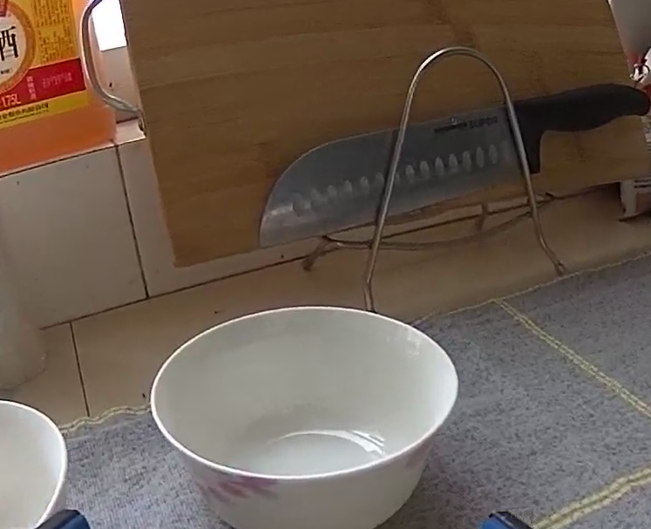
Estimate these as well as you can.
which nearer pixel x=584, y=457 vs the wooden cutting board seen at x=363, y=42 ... pixel x=584, y=457
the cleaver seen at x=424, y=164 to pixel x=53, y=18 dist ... 23.9 cm
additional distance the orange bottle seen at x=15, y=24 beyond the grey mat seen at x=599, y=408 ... 6.2 cm
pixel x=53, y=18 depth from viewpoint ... 35.5 cm
